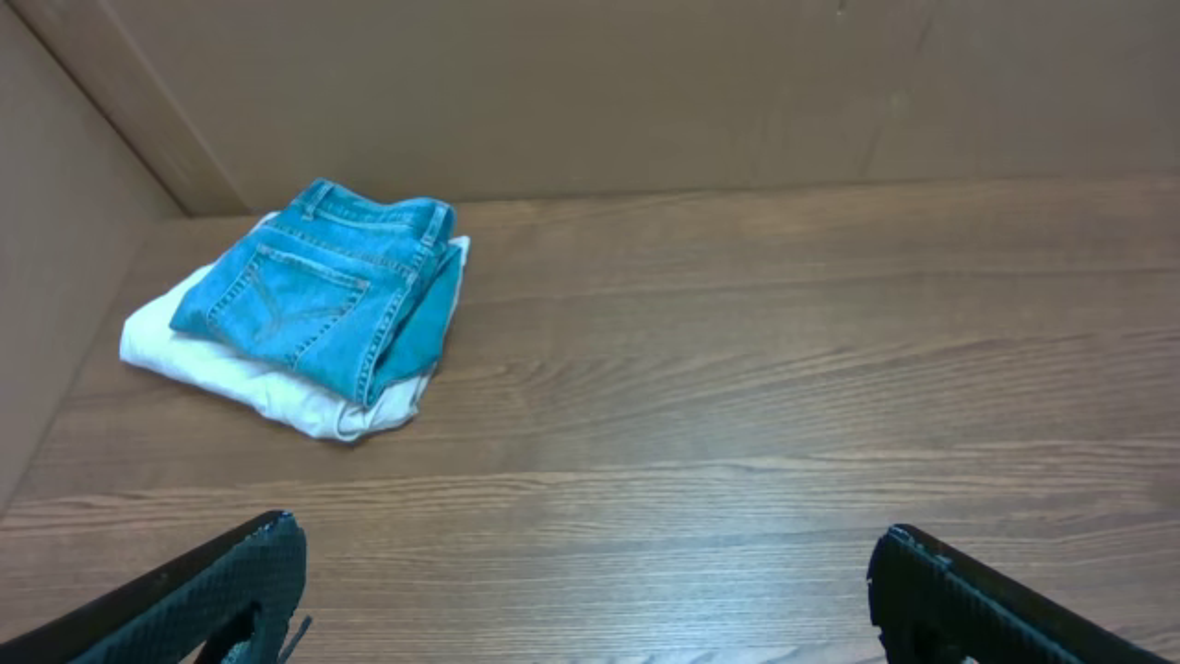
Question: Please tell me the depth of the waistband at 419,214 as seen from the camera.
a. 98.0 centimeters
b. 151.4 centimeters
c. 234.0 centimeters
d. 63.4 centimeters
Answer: d

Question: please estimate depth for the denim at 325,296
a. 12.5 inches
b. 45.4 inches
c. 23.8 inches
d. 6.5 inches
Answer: c

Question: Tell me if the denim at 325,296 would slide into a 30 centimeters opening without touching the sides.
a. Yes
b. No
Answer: a

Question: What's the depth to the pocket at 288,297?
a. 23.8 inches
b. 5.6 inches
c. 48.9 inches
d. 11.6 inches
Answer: a

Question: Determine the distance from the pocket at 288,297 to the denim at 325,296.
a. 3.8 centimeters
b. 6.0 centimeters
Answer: a

